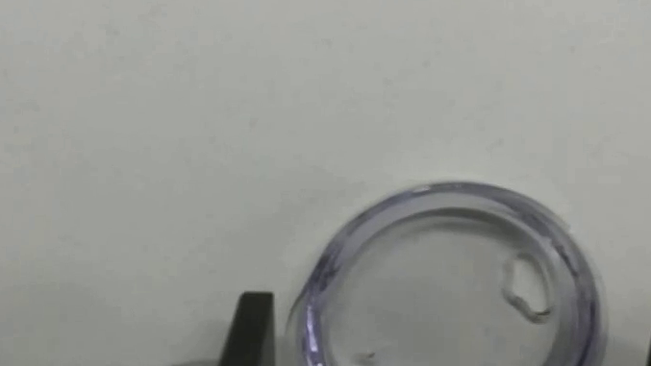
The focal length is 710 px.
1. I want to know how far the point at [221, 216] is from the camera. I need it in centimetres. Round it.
Its depth is about 18 centimetres.
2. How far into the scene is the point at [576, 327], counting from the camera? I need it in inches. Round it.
Close to 7 inches.
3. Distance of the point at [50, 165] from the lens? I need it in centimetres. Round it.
Depth: 18 centimetres.
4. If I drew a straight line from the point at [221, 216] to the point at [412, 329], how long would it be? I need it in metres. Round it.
Straight line: 0.06 metres.
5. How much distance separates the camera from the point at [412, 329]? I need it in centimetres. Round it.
The point at [412, 329] sits about 19 centimetres away.
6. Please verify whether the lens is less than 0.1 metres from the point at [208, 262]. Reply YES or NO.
NO
